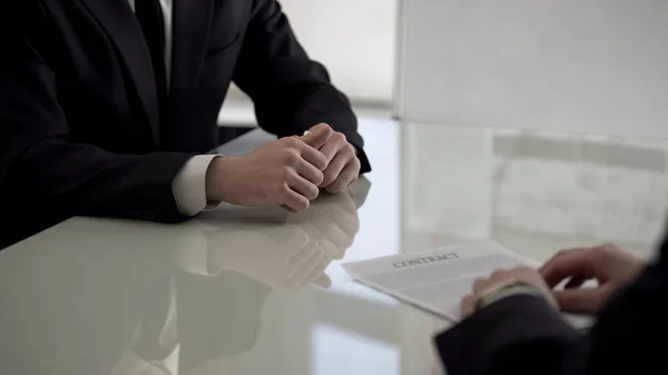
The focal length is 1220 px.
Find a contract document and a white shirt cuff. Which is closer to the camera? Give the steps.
Contract document: pixel (436, 275), depth ≈ 137.5 cm
White shirt cuff: pixel (193, 186), depth ≈ 155.8 cm
Comparison: 137.5 < 155.8
Closer to the camera: contract document
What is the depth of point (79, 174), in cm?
157.7
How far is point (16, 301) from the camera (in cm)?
130.8
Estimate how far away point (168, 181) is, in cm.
154.7
